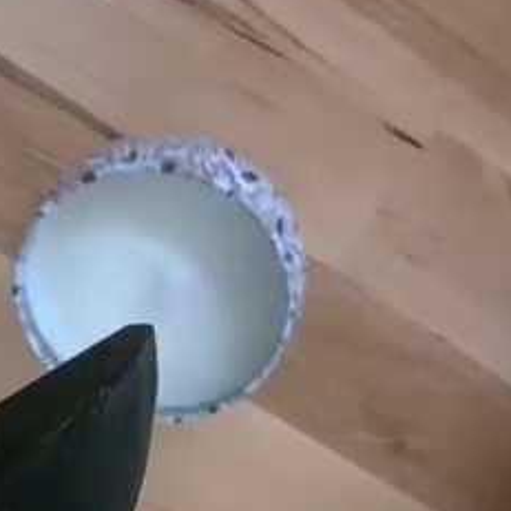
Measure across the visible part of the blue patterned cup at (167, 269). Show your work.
Actual span ≈ 5.7 cm
Edge pixels: (37, 214), (295, 325)
Span in the image = √((295 − 37)² + (325 − 214)²) = 281 px
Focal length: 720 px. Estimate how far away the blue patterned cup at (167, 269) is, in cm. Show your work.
Distance = focal length × actual span / span in the image = 720 × 5.7 / 281 = 14.6 cm
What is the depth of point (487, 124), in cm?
17.3
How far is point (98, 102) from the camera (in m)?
0.173
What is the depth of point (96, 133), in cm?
17.5
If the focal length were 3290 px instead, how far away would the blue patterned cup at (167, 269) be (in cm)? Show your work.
Distance = focal length × actual span / span in the image = 3290 × 5.7 / 281 = 66.7 cm
